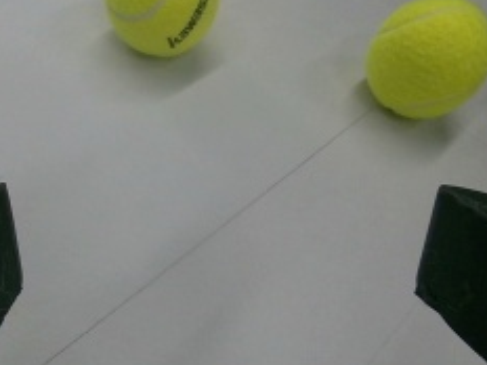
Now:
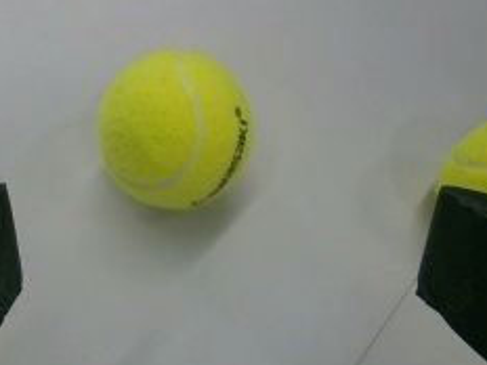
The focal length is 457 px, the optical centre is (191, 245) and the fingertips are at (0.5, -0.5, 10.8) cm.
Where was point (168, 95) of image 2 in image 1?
out of view
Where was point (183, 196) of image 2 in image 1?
[161, 28]
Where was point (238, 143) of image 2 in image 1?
out of view
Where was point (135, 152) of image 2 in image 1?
out of view
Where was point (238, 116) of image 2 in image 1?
out of view
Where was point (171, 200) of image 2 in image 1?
[152, 32]
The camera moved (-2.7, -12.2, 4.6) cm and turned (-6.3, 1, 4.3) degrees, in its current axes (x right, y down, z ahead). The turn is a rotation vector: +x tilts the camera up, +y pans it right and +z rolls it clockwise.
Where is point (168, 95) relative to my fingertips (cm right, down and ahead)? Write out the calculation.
Match in image 1: out of view, so can't triangulate
Depth by eye ≈ 16.6 cm
Right of the camera = (x − centre x) × depth / focal length = (168 − 191) × 16.6 / 457 = -0.8 cm
Down from the camera = (y − centre y) × depth / focal length = (95 − 245) × 16.6 / 457 = -5.4 cm
From the fingertips = (right, down, depth) − fingertips = (-0.8, -5.4, 16.6) − (0.5, -0.5, 10.8) = (-1.3, -4.9, 5.8) cm
Between the fingers? no
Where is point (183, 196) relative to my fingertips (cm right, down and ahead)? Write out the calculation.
Match in image 1: (161, 28)
Lens distortion: small
Without the rotation = (161, 28) rotated by (6.3, -1, -4.3) degrees = (132, -34)
Shift in y = -34 − 196 = -230 px
Pixels from centre = -34 − 245 = -279 px
Depth = (focal length × move down − pixels from centre × move ahead) / shift = (457 × (-12.2) − (-279) × 4.6) / (-230) = (-5575.4 − (-1283.4)) / (-230) = -4292 / (-230) = 18.7 cm
Right of the camera = (x − centre x) × depth / focal length = (183 − 191) × 18.7 / 457 = -0.3 cm
Down from the camera = (y − centre y) × depth / focal length = (196 − 245) × 18.7 / 457 = -2.0 cm
From the fingertips = (right, down, depth) − fingertips = (-0.3, -2.0, 18.7) − (0.5, -0.5, 10.8) = (-0.8, -1.5, 7.9) cm
Between the fingers? no
